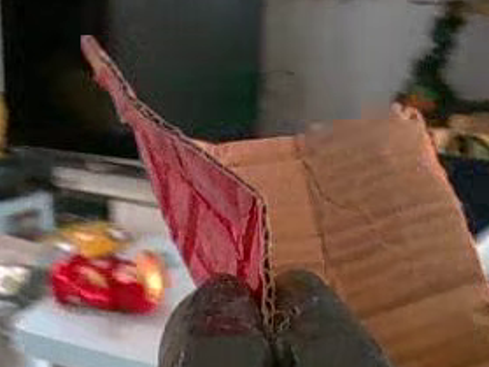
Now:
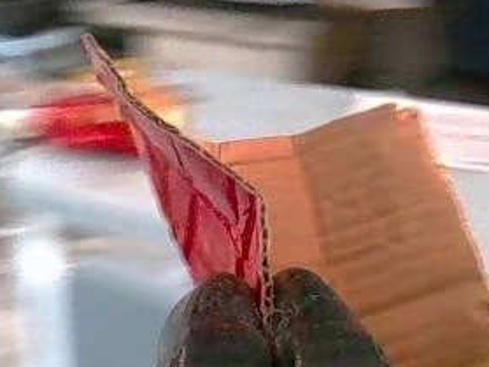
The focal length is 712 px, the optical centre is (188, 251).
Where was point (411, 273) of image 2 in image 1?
moved
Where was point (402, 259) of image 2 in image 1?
moved
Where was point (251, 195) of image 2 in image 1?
on the gripper
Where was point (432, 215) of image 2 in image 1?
moved
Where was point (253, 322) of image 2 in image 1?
on the gripper
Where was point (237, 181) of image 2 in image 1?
on the gripper
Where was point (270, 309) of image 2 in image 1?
on the gripper
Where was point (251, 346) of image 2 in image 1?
on the gripper
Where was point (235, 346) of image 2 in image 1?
on the gripper
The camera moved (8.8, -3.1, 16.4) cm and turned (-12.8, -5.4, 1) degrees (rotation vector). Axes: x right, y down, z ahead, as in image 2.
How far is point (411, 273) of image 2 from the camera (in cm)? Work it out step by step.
Match in image 1: it moved, so can't triangulate
Estimated depth: about 13.7 cm
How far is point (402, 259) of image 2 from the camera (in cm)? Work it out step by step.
Match in image 1: it moved, so can't triangulate
Estimated depth: about 13.9 cm
